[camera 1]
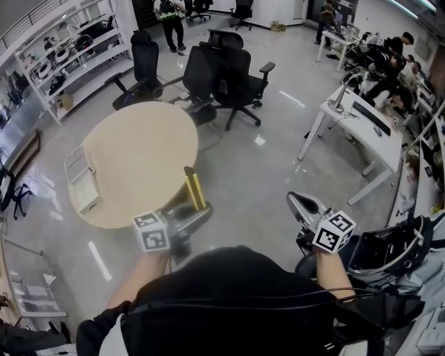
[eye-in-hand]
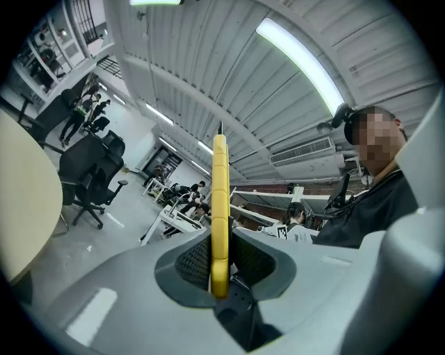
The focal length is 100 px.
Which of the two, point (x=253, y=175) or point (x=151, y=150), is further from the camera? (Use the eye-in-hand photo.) Point (x=151, y=150)
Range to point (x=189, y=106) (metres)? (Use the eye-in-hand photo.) 2.44m
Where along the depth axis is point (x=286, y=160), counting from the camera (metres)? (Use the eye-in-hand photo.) 1.93m
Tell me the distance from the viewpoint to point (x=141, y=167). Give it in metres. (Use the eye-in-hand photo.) 4.80m
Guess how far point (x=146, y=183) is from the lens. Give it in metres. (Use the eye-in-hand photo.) 4.47m
